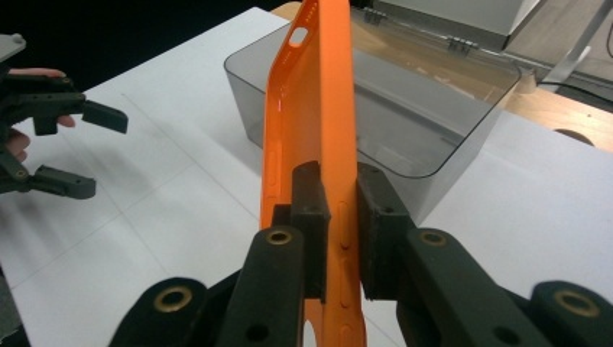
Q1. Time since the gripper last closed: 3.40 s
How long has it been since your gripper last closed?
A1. 3.40 s

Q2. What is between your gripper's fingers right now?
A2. An orange tray-like object

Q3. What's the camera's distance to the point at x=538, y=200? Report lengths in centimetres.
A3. 29.8

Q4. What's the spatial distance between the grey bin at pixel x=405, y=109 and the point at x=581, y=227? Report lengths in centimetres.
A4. 21.0

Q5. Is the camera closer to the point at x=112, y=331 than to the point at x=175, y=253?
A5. Yes.

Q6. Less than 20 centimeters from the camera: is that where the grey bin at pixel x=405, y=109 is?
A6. No.

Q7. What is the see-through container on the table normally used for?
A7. It is normally used for holding or storing things.

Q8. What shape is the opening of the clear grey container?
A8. It is a rectangle with rounded corners.

